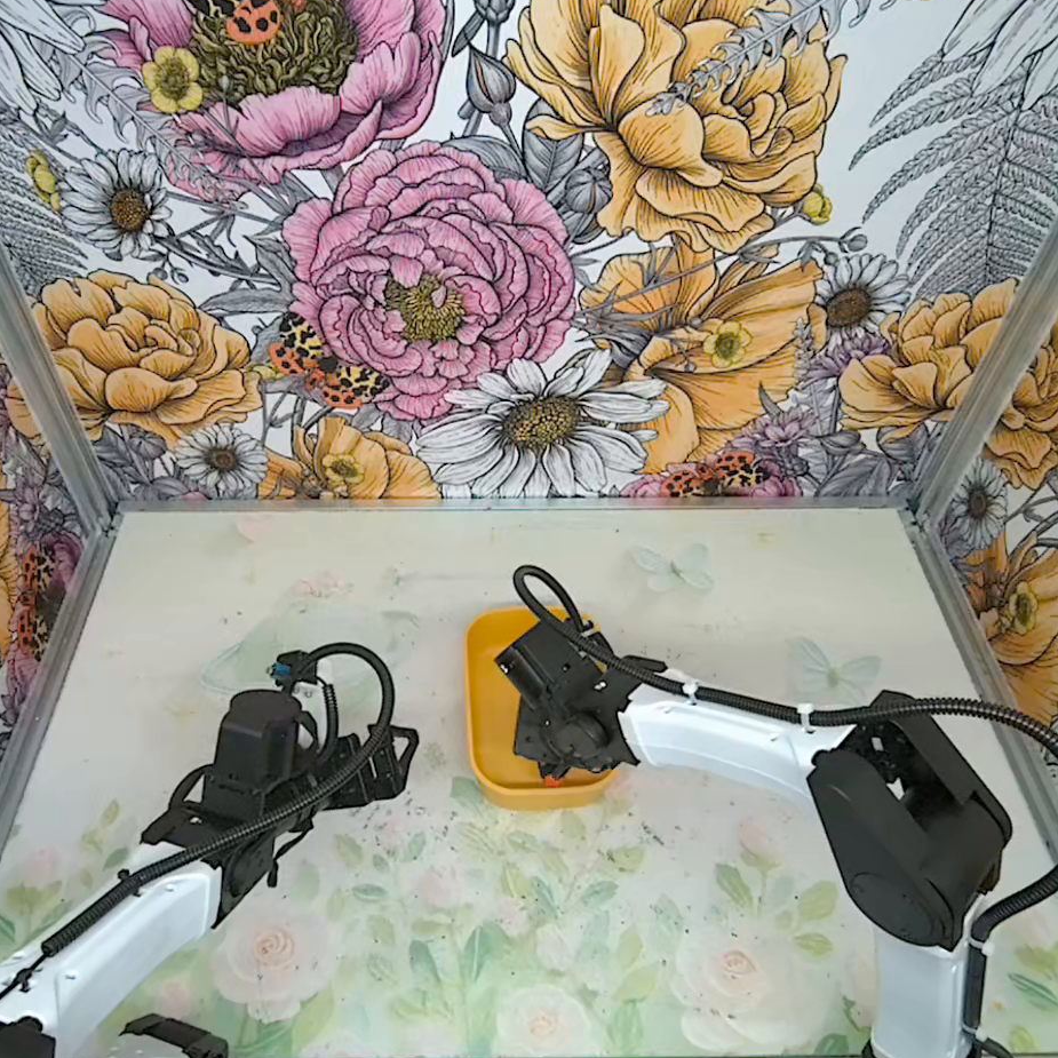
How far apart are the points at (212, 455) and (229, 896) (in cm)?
73.6
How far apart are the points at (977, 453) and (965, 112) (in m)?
0.45
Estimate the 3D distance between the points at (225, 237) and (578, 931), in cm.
83.4
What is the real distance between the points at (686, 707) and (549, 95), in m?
0.63
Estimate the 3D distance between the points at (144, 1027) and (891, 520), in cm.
110.7
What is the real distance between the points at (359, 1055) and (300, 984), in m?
0.09
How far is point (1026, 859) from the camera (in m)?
0.93
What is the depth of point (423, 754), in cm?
99.1
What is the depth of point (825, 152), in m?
0.91
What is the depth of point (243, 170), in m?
0.92
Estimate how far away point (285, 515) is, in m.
1.25
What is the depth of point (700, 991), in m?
0.83
